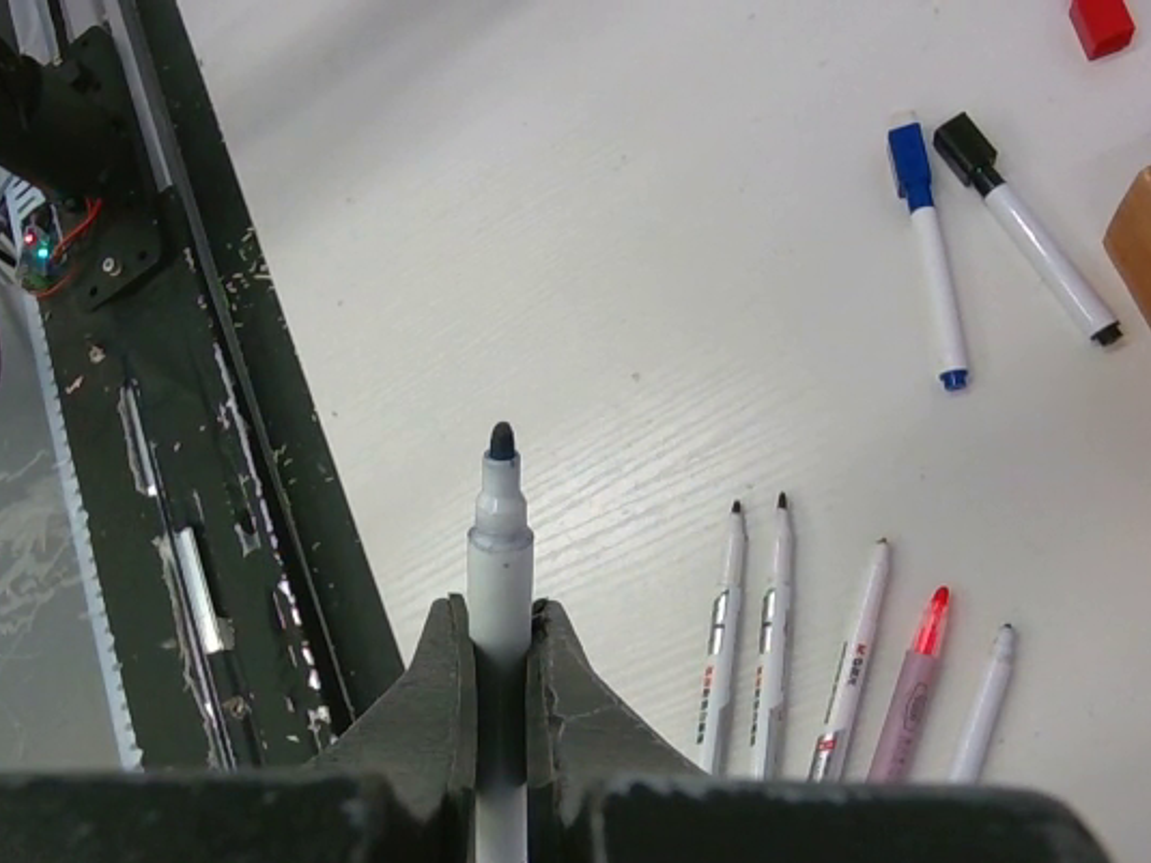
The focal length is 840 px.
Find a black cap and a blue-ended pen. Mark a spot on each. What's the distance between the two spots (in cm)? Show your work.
Black cap: pixel (960, 140), depth ≈ 31.5 cm
Blue-ended pen: pixel (908, 138), depth ≈ 32.3 cm
Offset in the image plane ≈ 1.7 cm
Depth offset = 32.3 - 31.5 = 0.8 cm
Straight-line distance = √(offset in the image plane² + depth offset²) = √(1.7² + 0.8²) = 1.9 cm
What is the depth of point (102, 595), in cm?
45.6
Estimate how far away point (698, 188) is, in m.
0.366
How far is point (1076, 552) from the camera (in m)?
0.287
